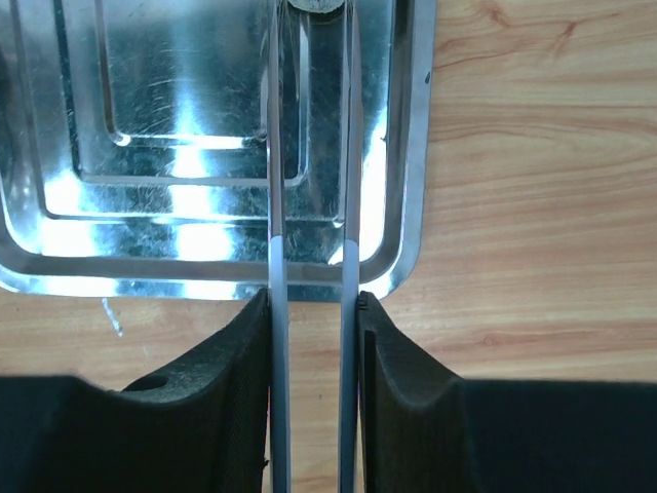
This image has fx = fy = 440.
What's the camera's distance to the spot at (x=520, y=350)?
a: 409 mm b: 268 mm
Answer: b: 268 mm
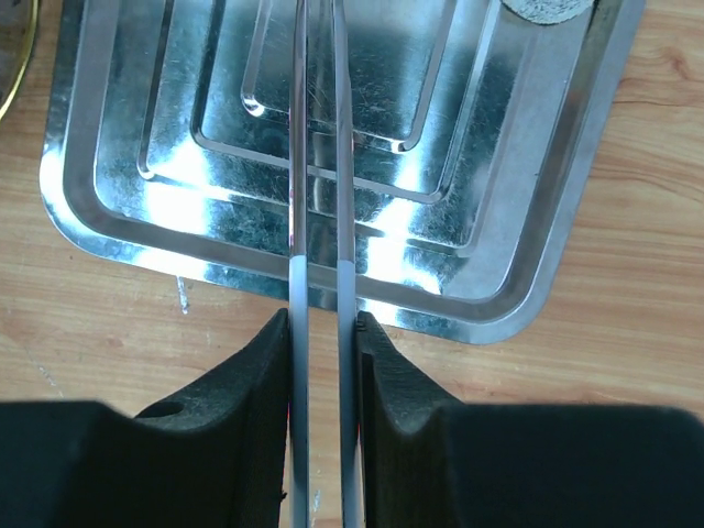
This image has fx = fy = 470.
What's the camera's distance to the spot at (x=64, y=223)?
a: 229 mm b: 350 mm
Answer: a: 229 mm
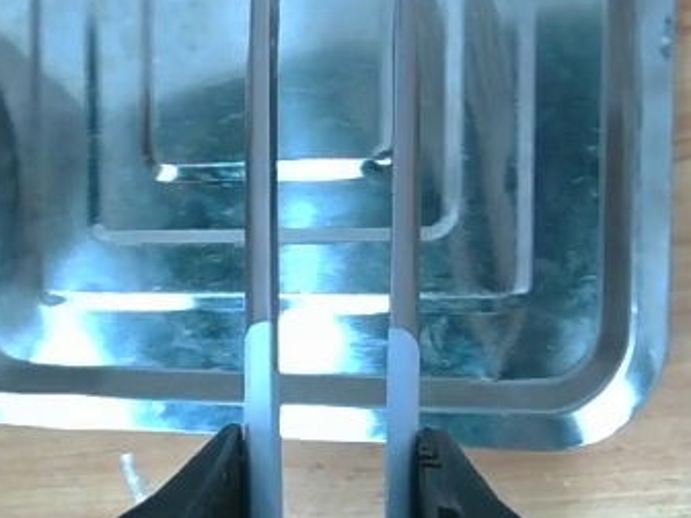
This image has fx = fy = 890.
What's the camera's distance to the spot at (x=583, y=366)?
a: 268 mm b: 147 mm
Answer: a: 268 mm
